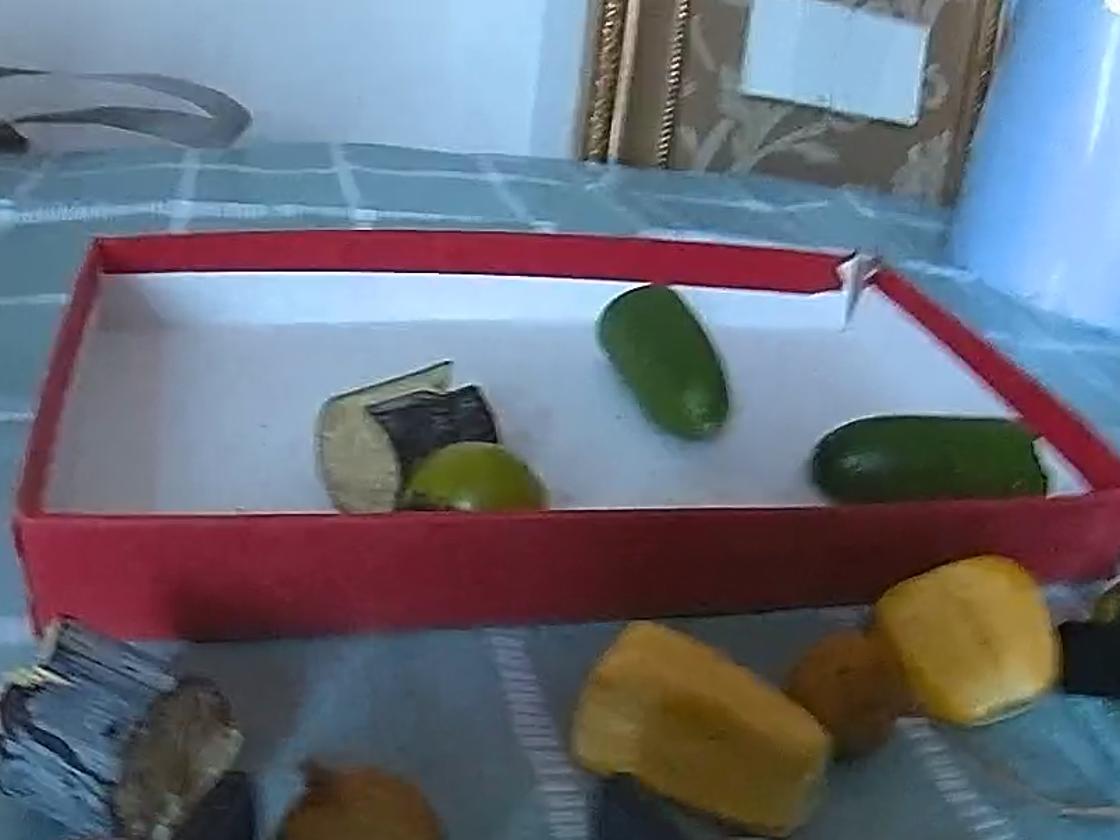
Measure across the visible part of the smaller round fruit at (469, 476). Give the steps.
True size ≈ 2.9 cm
Edges: (410, 476), (537, 476)
Size in the image = 537 − 410 = 127 px
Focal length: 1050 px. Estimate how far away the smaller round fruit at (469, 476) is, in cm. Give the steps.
Depth = focal length × true size ÷ size in the image = 1050 × 2.9 ÷ 127 = 24.0 cm
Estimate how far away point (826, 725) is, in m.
0.203
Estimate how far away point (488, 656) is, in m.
0.228
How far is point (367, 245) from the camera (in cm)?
37.0
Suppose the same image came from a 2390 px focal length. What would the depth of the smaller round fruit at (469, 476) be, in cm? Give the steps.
Depth = focal length × true size ÷ size in the image = 2390 × 2.9 ÷ 127 = 54.6 cm
